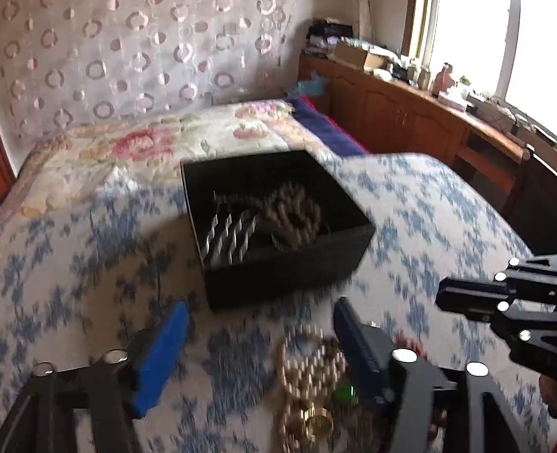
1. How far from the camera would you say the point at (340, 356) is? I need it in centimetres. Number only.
16.5
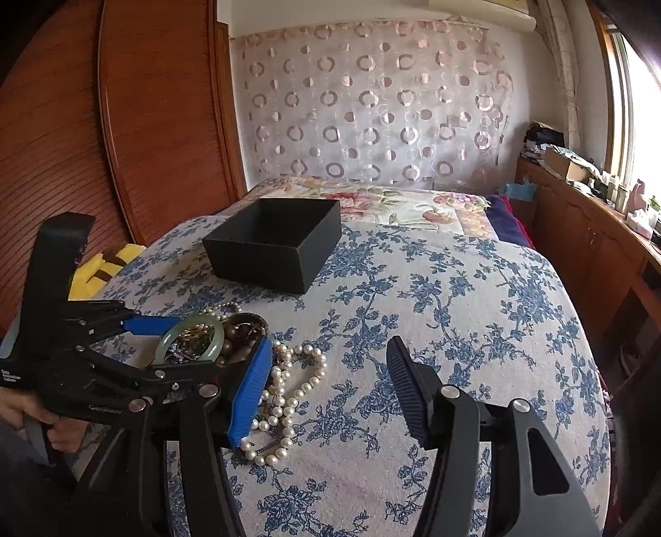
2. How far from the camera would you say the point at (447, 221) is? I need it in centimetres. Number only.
100.5
